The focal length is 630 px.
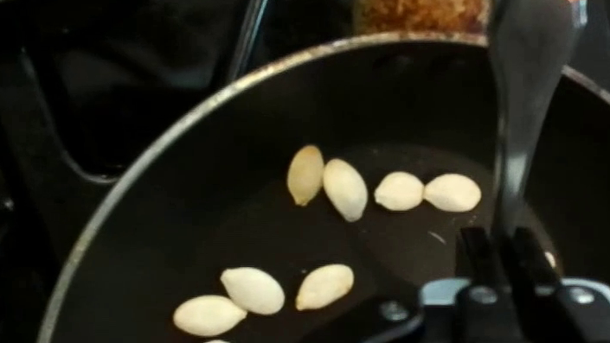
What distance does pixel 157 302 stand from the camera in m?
0.185

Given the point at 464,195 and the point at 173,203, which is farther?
the point at 464,195

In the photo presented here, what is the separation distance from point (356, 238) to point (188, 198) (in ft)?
0.181

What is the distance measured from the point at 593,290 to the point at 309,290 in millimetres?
95

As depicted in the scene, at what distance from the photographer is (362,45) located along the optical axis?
0.169m

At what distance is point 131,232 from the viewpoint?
0.552ft

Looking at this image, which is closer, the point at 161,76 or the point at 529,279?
the point at 529,279

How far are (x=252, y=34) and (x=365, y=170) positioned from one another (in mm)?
54

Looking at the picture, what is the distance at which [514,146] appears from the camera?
146mm

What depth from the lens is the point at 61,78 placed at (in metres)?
0.238

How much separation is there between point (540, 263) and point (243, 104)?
85mm

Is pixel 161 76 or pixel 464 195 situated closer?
pixel 464 195

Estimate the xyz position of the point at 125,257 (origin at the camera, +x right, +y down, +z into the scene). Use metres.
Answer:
(-0.046, 0.023, 0.170)

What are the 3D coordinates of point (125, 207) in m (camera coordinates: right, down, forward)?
(-0.044, 0.009, 0.162)

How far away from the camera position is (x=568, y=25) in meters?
0.133

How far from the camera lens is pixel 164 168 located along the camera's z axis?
0.167 metres

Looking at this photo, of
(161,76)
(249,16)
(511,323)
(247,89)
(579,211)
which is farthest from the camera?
(161,76)

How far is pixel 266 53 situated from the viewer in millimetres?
251

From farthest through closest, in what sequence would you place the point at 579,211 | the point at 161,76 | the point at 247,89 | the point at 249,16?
1. the point at 161,76
2. the point at 579,211
3. the point at 249,16
4. the point at 247,89

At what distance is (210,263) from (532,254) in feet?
0.312

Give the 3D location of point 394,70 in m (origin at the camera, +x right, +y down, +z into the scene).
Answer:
(0.026, -0.029, 0.180)

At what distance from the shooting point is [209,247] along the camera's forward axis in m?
0.192

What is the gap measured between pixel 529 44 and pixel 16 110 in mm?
158
